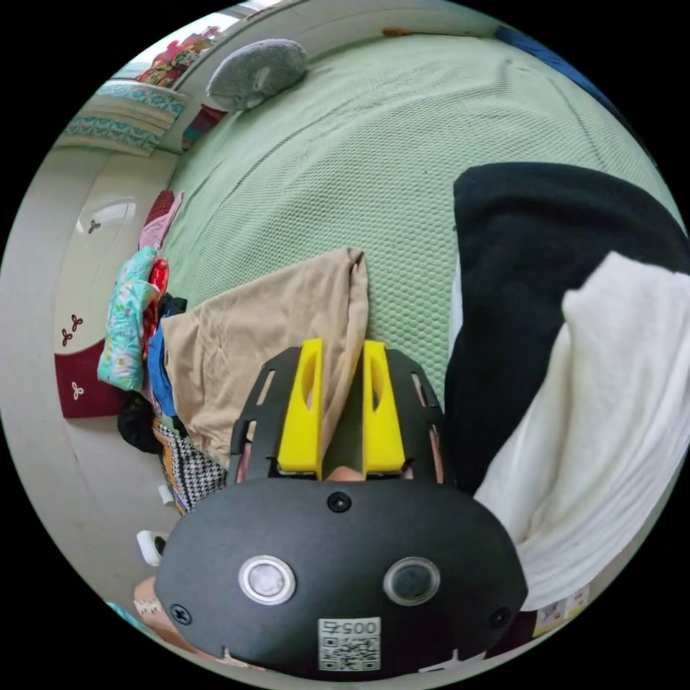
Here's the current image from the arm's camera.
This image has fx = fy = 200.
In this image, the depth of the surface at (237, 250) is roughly 11.6 in.
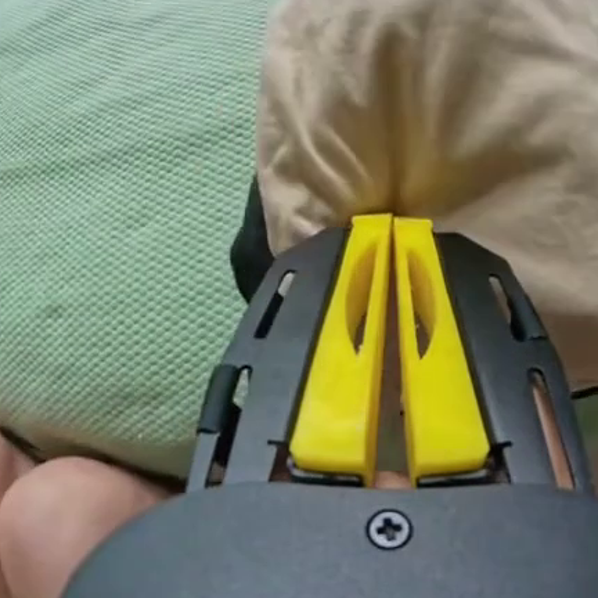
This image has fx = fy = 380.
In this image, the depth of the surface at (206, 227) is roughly 10.5 in.
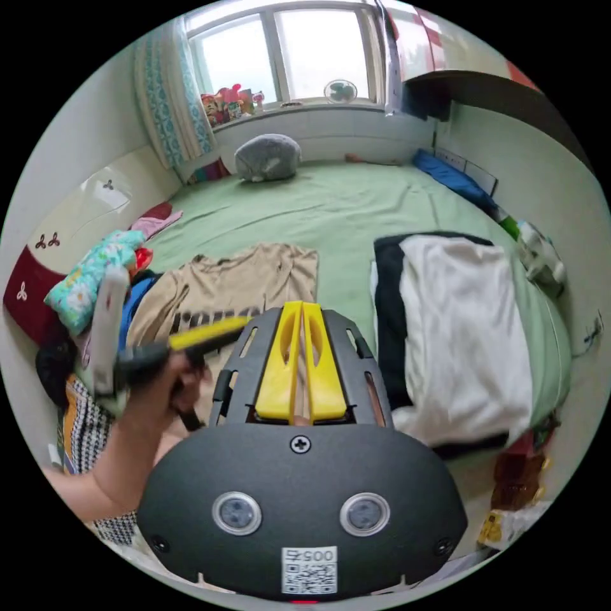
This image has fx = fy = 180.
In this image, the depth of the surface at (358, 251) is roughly 16.7 in.
